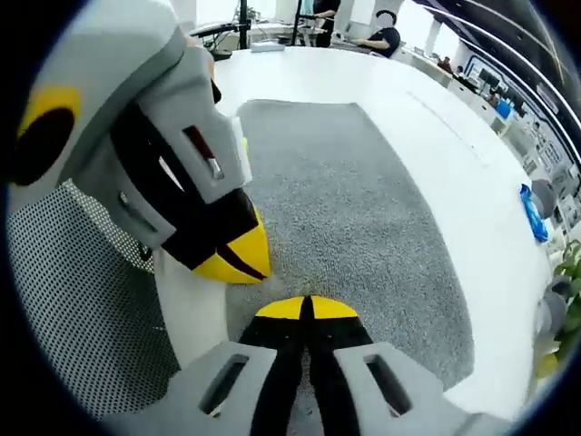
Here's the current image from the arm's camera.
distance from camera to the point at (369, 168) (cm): 19
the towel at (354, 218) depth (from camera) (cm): 16
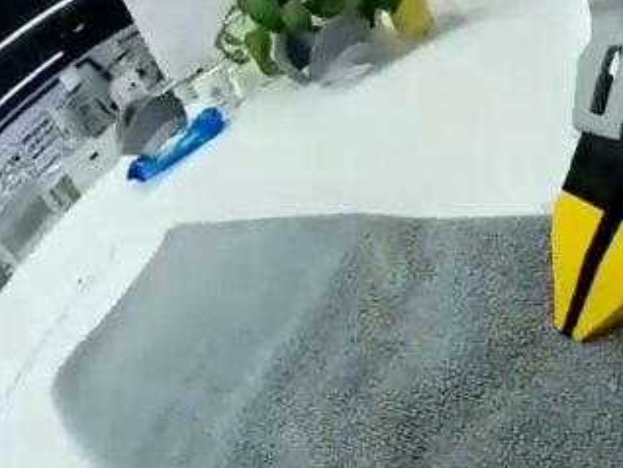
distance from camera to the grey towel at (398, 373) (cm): 14
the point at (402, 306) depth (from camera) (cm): 16
